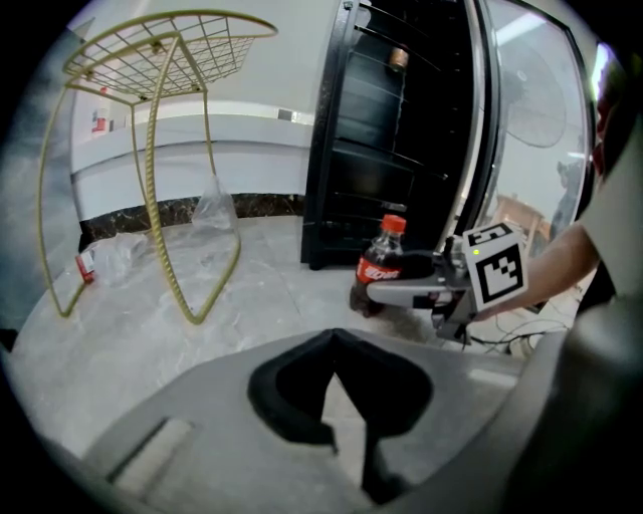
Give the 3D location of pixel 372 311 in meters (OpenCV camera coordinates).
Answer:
(0.073, 0.091, 0.226)

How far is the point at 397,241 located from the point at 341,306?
0.459 ft

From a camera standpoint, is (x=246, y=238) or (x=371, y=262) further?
(x=246, y=238)

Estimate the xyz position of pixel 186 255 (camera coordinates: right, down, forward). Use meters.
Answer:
(-0.345, 0.002, 0.299)

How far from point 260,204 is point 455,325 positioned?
0.68 m

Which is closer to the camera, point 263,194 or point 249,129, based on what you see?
point 249,129

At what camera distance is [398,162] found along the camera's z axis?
0.39 meters

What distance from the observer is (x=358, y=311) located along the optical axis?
0.781ft

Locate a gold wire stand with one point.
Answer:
[162,61]

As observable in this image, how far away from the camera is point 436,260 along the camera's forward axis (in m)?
0.18

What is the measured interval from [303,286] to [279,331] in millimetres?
102

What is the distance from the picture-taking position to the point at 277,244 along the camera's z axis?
413mm

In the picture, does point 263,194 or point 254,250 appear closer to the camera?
point 254,250

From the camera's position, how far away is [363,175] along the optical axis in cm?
39.2

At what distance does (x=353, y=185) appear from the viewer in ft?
1.32

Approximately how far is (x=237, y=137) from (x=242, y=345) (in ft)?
2.02

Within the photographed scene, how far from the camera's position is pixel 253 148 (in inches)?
18.17

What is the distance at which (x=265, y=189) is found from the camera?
56.1cm
